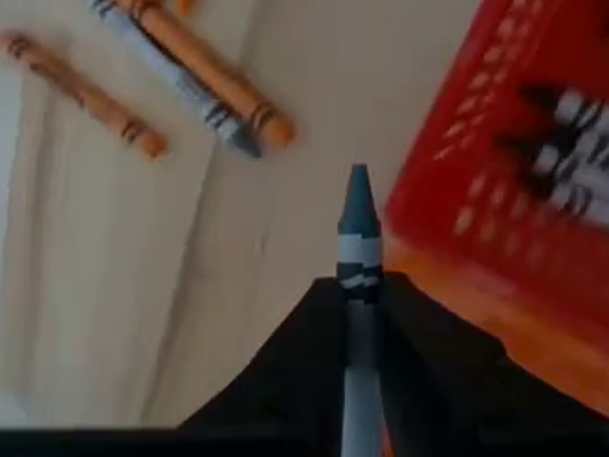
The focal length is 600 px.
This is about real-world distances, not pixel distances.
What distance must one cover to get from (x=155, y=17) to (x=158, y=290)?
0.116 metres

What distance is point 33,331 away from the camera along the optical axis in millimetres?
297

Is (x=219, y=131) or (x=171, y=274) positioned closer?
(x=219, y=131)

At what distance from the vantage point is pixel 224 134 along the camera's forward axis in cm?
21.9

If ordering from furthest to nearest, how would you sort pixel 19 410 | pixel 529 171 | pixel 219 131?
pixel 19 410 > pixel 219 131 > pixel 529 171

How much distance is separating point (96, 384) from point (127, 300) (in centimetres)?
5.5

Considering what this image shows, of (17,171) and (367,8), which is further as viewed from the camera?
(17,171)

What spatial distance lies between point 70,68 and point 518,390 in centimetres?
22.6

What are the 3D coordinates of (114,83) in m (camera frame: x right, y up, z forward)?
(-0.076, 0.058, 0.235)

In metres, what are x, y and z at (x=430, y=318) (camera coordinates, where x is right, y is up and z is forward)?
(0.018, -0.013, 0.085)

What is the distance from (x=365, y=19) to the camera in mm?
195

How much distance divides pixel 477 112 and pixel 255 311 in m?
0.127

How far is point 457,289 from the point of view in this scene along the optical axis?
0.157m

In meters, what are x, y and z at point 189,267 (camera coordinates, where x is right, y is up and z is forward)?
(-0.048, -0.016, 0.253)

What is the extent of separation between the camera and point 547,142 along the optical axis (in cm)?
18.2

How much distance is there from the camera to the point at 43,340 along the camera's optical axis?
0.974 ft

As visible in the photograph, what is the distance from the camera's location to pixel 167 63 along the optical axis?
217 millimetres

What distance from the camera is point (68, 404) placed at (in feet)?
1.005

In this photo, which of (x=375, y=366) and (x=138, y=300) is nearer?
(x=375, y=366)

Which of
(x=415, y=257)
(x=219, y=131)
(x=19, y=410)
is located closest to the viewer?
(x=415, y=257)

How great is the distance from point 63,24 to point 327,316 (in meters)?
0.202

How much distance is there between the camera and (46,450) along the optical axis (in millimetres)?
34
